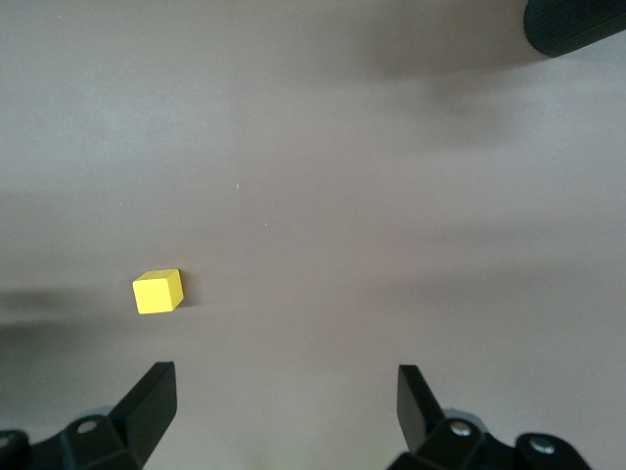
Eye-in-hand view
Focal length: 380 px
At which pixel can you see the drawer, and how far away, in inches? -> not in view
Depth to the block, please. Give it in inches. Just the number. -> 20.4
